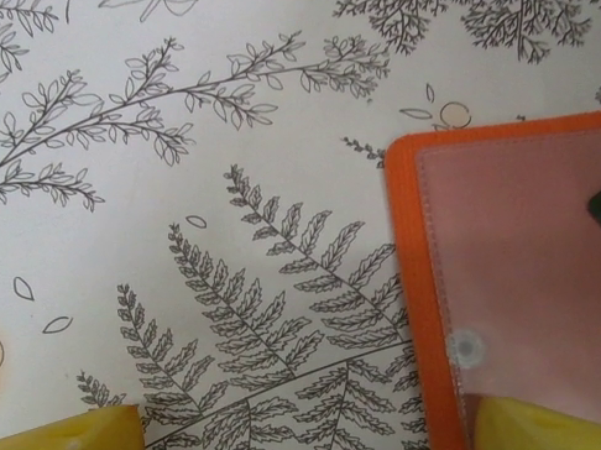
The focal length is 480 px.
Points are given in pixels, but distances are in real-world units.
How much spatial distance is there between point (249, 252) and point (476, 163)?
0.057m

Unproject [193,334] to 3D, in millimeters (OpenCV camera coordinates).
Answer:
(-24, 25, 107)

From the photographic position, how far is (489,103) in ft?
0.397

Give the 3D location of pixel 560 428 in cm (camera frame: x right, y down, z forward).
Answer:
(4.2, 3.3, 7.5)

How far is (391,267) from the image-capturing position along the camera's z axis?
0.110 m

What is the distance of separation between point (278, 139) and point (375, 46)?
0.036m

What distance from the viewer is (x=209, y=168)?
4.63 inches

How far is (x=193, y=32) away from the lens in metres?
0.129

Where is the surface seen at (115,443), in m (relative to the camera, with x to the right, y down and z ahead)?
(-0.032, 0.038, 0.081)

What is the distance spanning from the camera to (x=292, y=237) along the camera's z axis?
11.2 centimetres

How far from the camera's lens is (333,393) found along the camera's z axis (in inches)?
4.03

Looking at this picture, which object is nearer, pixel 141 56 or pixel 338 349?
pixel 338 349

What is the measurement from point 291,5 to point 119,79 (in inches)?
1.93

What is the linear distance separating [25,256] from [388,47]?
103 mm

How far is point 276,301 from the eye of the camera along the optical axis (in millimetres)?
108

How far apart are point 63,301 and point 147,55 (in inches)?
2.59

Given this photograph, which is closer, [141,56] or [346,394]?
[346,394]

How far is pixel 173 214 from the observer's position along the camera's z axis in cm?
11.5

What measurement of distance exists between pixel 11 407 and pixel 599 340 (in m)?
0.129

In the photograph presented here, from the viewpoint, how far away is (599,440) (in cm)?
7.0

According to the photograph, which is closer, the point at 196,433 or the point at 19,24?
the point at 196,433
